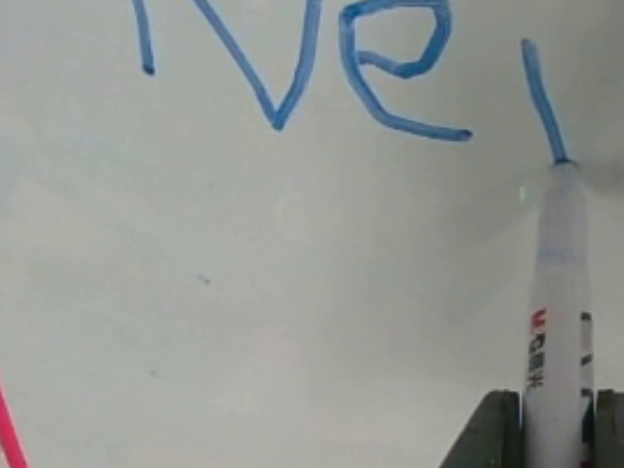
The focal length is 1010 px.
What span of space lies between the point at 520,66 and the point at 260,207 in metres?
0.067

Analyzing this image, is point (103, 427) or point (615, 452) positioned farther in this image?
point (103, 427)

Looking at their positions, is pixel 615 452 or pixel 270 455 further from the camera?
pixel 270 455

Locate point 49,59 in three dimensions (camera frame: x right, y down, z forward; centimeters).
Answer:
(-4.6, -3.2, 20.4)

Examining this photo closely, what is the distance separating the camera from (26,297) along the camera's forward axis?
0.853ft

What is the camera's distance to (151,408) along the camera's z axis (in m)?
0.276

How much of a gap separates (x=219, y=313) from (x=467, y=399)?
0.196 ft

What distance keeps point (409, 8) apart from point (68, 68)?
0.071 meters

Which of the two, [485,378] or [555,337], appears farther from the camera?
[485,378]

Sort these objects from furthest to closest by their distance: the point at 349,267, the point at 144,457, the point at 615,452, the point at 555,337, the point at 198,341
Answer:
the point at 144,457, the point at 198,341, the point at 349,267, the point at 555,337, the point at 615,452

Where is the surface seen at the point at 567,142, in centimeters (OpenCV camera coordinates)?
(4.4, -1.6, 16.9)

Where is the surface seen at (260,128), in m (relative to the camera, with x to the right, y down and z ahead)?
(-0.008, -0.019, 0.195)

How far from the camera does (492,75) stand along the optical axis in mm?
167

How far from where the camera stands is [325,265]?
21.4cm

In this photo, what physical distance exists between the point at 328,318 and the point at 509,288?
45mm

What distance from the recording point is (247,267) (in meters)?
0.224

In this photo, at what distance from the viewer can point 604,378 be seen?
0.671 ft

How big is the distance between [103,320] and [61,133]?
0.057 m

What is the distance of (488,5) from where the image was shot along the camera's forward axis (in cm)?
15.9

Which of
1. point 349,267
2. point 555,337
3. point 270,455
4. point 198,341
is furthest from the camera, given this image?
point 270,455

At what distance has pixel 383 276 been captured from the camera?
20.9 cm

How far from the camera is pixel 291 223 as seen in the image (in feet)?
0.686
